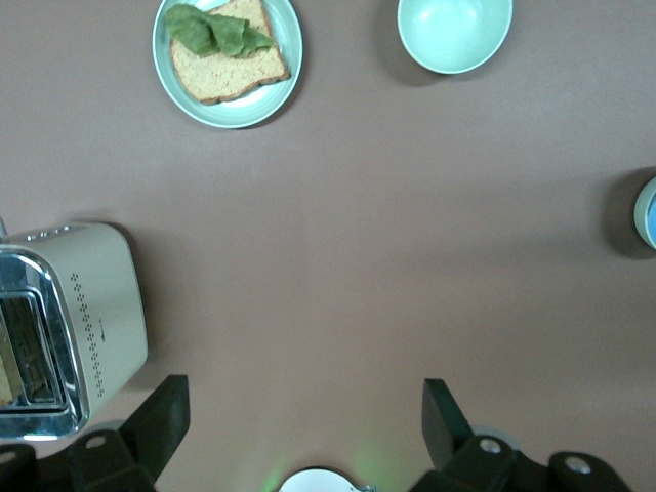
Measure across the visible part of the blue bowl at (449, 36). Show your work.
True size ≈ 12.5 cm
Opposite edges: (401, 36), (504, 36)
Size in pixels = 504 - 401 = 103 px
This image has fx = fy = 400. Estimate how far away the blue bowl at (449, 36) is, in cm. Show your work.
Depth = focal length × true size / size in pixels = 400 × 12.5 / 103 = 48.5 cm
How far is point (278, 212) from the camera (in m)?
0.593
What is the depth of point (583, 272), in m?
0.596
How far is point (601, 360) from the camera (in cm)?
62.9
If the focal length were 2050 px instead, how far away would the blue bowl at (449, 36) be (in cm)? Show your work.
Depth = focal length × true size / size in pixels = 2050 × 12.5 / 103 = 248.8 cm
